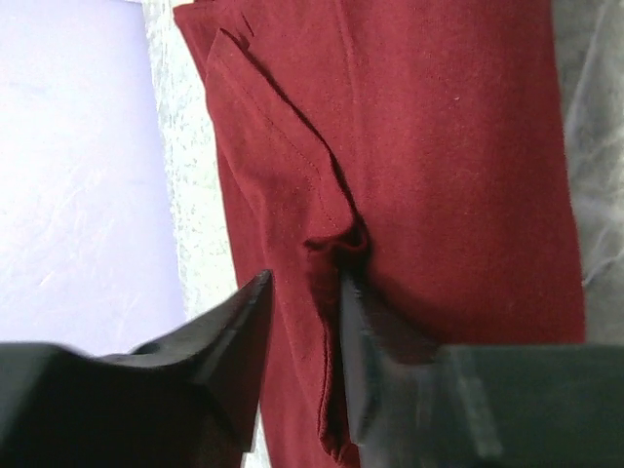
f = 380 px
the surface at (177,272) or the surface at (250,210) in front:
the surface at (250,210)
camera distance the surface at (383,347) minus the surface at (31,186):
-42 centimetres
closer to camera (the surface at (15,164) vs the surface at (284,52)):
the surface at (284,52)
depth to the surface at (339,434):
15 centimetres
